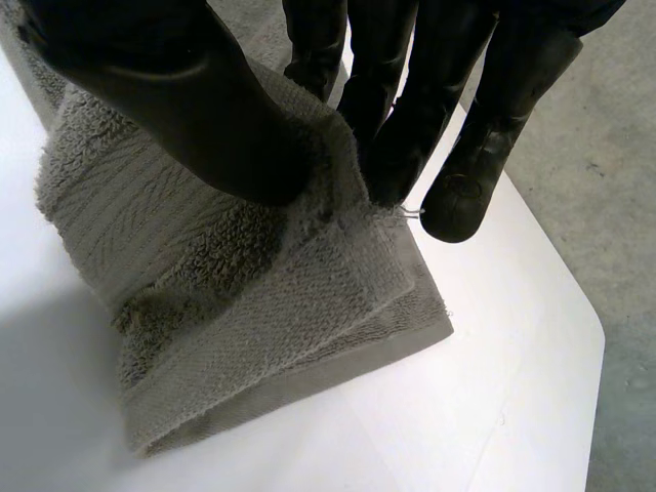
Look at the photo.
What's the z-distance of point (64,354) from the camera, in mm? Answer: 164 millimeters
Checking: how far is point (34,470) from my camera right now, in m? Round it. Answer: 0.14 meters
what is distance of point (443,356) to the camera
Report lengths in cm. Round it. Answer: 32 centimeters
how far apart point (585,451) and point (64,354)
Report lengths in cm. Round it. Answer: 49 centimeters
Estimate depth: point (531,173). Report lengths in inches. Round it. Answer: 25 inches
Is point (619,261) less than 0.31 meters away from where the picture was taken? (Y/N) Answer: N
